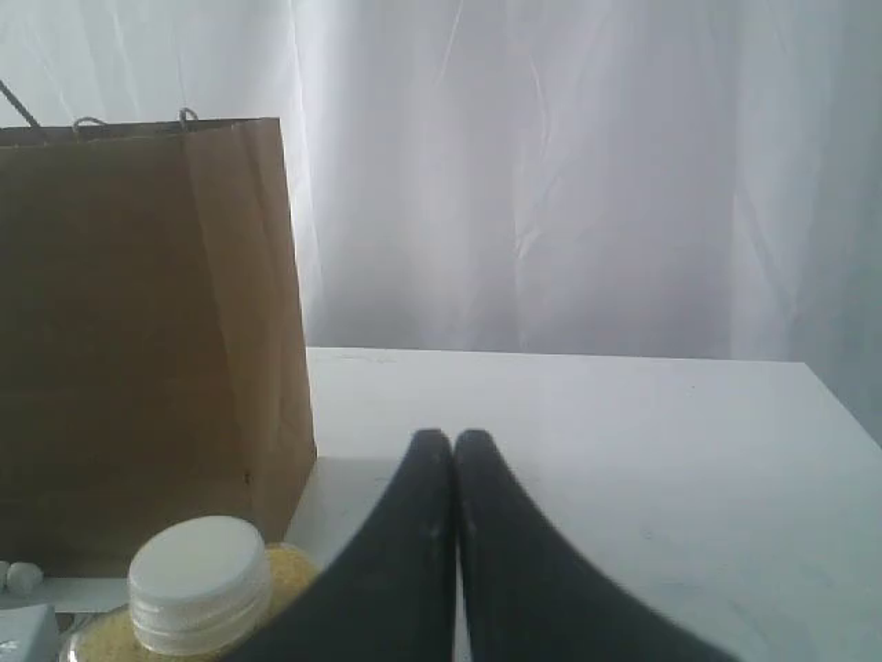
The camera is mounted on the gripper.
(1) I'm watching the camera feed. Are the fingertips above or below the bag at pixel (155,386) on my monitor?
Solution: below
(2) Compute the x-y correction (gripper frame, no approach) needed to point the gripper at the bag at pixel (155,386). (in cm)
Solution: left 15.7 cm / down 10.3 cm
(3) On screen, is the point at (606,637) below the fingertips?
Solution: yes
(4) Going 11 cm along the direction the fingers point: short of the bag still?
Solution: yes
